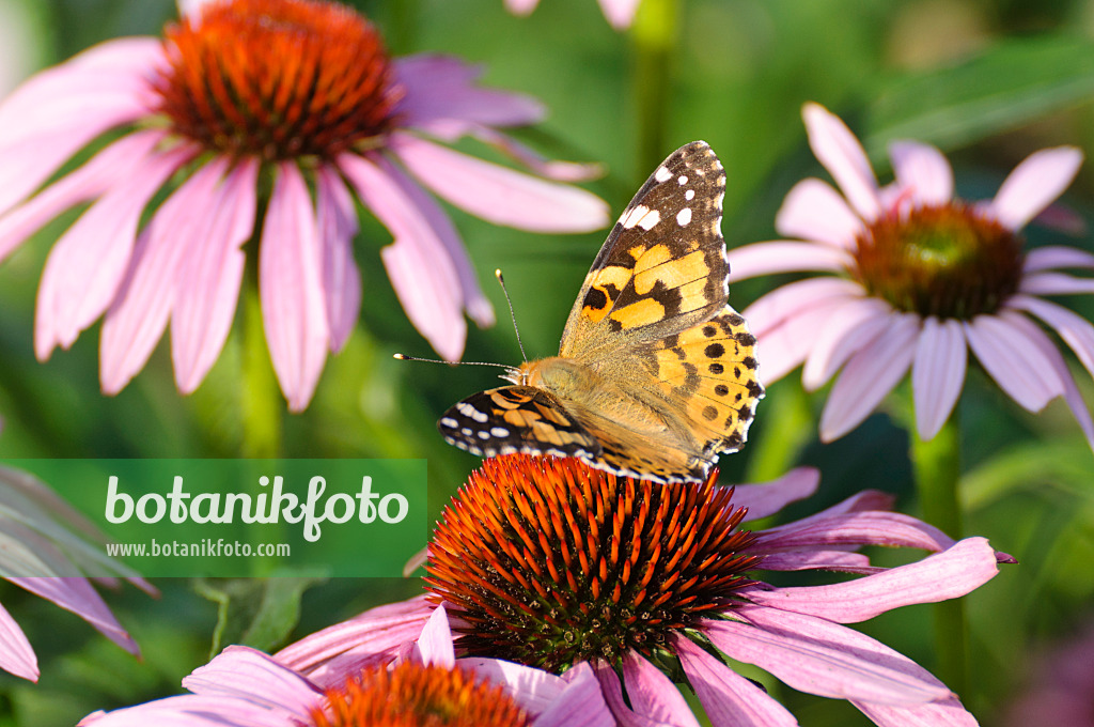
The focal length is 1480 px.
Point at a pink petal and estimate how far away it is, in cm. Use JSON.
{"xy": [890, 586], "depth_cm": 15.2}
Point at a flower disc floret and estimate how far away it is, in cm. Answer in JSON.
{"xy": [584, 560], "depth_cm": 15.2}
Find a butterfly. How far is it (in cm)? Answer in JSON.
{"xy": [638, 349], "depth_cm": 18.0}
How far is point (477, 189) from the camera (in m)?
0.20
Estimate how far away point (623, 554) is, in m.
0.15
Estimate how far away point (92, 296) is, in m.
0.18
